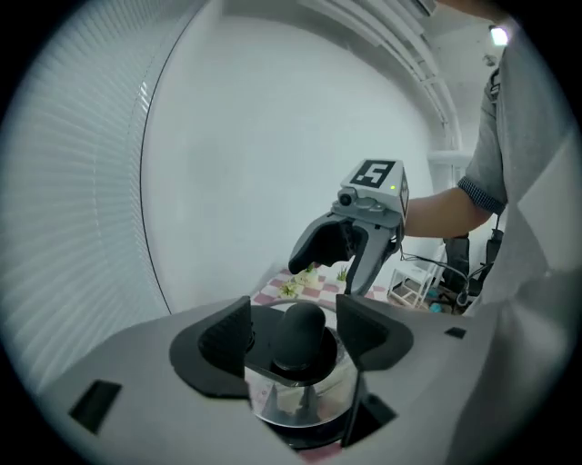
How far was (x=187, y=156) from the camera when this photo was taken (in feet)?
1.662

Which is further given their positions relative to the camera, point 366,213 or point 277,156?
point 277,156

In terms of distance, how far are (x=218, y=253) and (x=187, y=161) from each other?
494mm

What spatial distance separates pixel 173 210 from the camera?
489mm

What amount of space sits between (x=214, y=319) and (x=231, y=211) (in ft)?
2.253

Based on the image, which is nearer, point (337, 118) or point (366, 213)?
point (366, 213)

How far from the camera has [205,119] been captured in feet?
1.606

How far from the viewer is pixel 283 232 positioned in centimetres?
80.4

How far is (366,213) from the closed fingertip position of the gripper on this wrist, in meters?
0.128

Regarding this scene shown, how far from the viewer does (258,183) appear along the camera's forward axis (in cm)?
68.2

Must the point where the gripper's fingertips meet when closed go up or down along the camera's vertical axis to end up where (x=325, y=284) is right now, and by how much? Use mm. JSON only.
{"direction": "down", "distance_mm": 237}

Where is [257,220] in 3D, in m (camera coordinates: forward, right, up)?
(0.729, -0.186, 0.054)

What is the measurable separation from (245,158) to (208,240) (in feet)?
1.505

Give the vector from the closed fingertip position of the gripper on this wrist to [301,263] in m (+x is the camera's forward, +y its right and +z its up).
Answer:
(0.066, 0.004, 0.009)

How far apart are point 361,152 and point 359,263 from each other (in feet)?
3.484

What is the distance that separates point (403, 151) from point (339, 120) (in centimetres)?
89.6

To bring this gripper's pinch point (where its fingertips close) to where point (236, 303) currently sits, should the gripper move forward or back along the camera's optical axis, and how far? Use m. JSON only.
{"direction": "back", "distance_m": 0.041}

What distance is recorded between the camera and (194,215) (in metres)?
0.590

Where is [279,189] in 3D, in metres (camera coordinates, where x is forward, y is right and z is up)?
(0.731, -0.068, 0.224)

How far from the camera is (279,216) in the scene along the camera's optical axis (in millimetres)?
771

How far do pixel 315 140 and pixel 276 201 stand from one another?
438mm

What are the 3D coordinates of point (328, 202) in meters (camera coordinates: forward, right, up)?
(0.868, 0.239, 0.178)

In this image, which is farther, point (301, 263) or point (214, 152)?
point (214, 152)

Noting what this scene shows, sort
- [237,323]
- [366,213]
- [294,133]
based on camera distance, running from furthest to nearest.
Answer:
[294,133]
[366,213]
[237,323]

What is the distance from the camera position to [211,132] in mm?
521

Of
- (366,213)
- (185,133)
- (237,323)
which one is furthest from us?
(185,133)

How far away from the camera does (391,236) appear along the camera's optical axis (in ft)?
0.448
